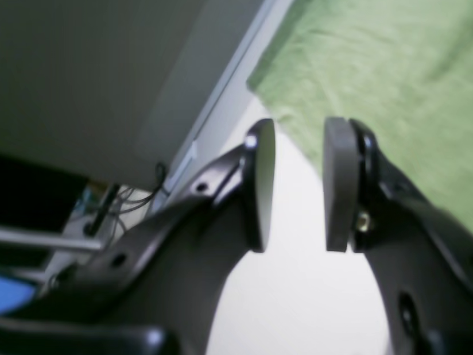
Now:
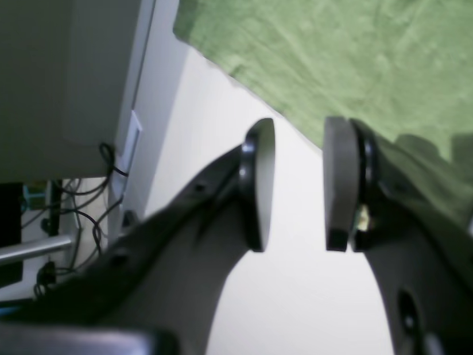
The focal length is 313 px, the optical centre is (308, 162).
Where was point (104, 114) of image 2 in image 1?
[170, 139]
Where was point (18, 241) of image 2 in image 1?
[60, 231]
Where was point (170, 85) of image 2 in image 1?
[229, 124]
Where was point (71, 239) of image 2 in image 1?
[101, 244]
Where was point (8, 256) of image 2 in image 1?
[45, 243]
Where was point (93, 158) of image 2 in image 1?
[148, 173]
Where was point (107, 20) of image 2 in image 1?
[200, 66]
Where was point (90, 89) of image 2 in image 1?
[167, 116]
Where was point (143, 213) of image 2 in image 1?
hidden
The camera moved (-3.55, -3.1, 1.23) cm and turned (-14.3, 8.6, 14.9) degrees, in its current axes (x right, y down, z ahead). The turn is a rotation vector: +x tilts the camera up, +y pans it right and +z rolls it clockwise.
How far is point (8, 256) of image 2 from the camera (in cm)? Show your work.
Match in image 1: (45, 243)
Lens distortion: too large to triangulate
Estimated depth ≈ 96.2 cm
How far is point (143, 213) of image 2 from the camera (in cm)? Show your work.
Match in image 1: hidden, so can't triangulate
Estimated depth ≈ 64.1 cm
